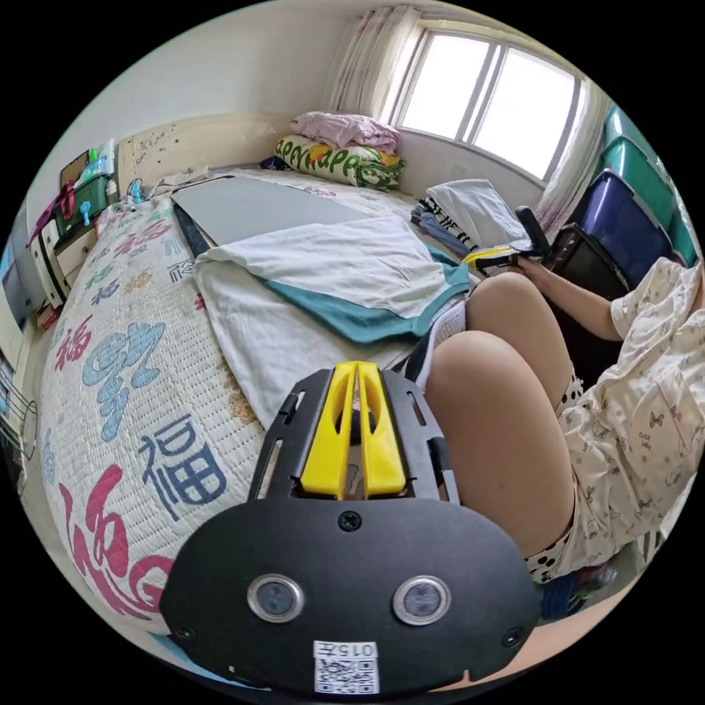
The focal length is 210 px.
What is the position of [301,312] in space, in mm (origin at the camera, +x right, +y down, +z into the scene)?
(-88, -79, 333)

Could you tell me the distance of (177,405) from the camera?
0.711ft

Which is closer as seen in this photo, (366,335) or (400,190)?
(366,335)

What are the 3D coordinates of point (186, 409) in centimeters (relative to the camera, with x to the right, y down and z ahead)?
(-22.8, 6.7, 22.0)

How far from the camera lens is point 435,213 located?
79.3cm

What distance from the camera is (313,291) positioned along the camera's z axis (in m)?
0.36

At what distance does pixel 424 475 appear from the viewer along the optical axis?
0.06 m

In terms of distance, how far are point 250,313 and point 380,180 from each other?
2064mm

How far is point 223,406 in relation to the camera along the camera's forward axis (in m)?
0.24

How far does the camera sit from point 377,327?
0.35 metres

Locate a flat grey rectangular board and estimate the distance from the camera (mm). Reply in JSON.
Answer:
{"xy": [250, 209], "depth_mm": 598}

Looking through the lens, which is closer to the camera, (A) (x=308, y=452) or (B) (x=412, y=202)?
(A) (x=308, y=452)

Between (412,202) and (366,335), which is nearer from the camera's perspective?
(366,335)

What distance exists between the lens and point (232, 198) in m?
0.69

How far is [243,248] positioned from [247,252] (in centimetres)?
3.0

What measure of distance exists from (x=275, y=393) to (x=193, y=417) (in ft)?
0.39

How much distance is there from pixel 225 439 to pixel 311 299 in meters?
0.26

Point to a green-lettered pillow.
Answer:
(338,161)

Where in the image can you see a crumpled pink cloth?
(345, 128)

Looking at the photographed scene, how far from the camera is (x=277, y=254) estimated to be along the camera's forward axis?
393 mm
